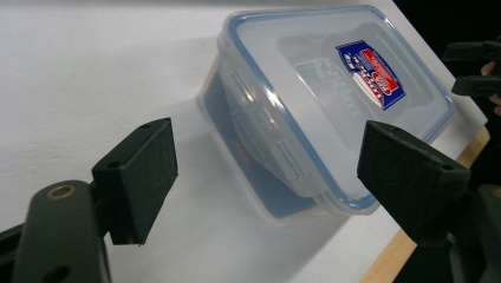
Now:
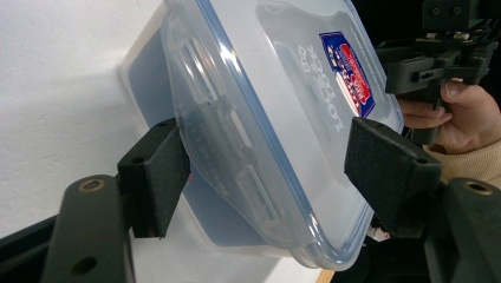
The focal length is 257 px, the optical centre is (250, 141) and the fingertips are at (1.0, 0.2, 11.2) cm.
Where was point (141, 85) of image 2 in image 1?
[211, 105]
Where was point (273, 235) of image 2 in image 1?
[300, 187]
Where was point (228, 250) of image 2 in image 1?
[286, 219]
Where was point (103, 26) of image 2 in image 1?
[185, 72]
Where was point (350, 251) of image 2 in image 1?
[368, 202]
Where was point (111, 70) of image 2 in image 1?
[193, 98]
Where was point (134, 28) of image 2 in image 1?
[204, 70]
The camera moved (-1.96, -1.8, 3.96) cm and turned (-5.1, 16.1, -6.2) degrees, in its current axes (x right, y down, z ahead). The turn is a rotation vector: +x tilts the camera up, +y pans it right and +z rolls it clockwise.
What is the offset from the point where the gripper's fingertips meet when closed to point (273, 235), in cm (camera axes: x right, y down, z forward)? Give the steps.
Same point in image 1: (300, 187)
Lens distortion: small
Without the rotation = (300, 187) rotated by (5.1, -16.1, 6.2) degrees = (223, 164)
Shift in y = 164 - 235 = -71 px
Pixels from centre = 164 - 141 = 23 px
Depth = (focal length * move down - pixels from centre * move ahead) / shift = (257 * (-1.8) - 23 * 3.96) / (-71) = (-462.6 - 91.08) / (-71) = -553.68 / (-71) = 7.8 cm
Right of the camera = (x - centre x) * depth / focal length = (273 - 250) * 7.8 / 257 = 0.7 cm
Down from the camera = (y - centre y) * depth / focal length = (235 - 141) * 7.8 / 257 = 2.9 cm
From the fingertips = (right, down, depth) - fingertips = (0.7, 2.9, 7.8) - (1.0, 0.2, 11.2) = (-0.3, 2.7, -3.4) cm
Is that point where the fingertips would close? maybe
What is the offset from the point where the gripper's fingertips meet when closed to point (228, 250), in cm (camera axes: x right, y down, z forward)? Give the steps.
Same point in image 1: (286, 219)
Lens distortion: small
Without the rotation = (286, 219) rotated by (5.1, -16.1, 6.2) degrees = (206, 194)
Shift in y = 194 - 250 = -56 px
Pixels from centre = 194 - 141 = 53 px
Depth = (focal length * move down - pixels from centre * move ahead) / shift = (257 * (-1.8) - 53 * 3.96) / (-56) = (-462.6 - 209.88) / (-56) = -672.48 / (-56) = 12.0 cm
Right of the camera = (x - centre x) * depth / focal length = (228 - 250) * 12.0 / 257 = -1.0 cm
Down from the camera = (y - centre y) * depth / focal length = (250 - 141) * 12.0 / 257 = 5.1 cm
From the fingertips = (right, down, depth) - fingertips = (-1.0, 5.1, 12.0) - (1.0, 0.2, 11.2) = (-2.0, 4.9, 0.8) cm
Is that point where the fingertips would close? no
